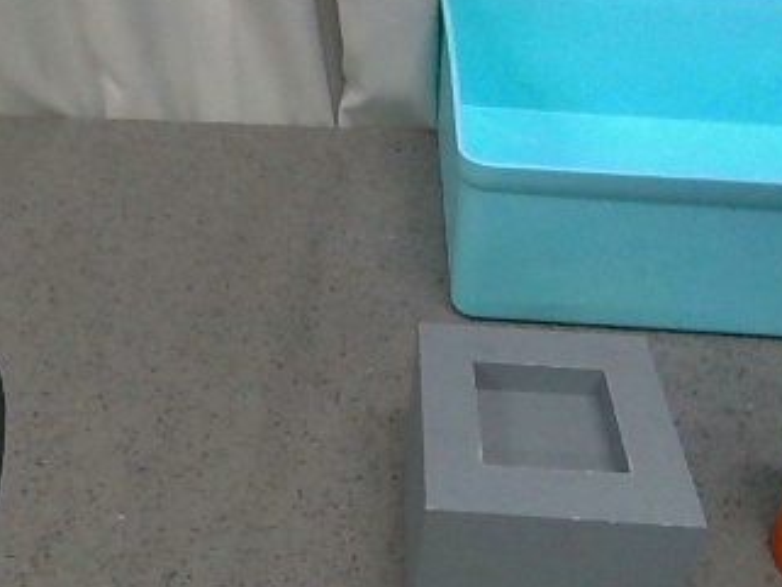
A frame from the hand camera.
Does the right side of the frame lie nearer to the square-recessed cube at (554, 512) than the left side does?

yes

Should someone behind the camera, looking the same way, grab the square-recessed cube at (554, 512) with their right or left hand to avoid reaching across their body?

right

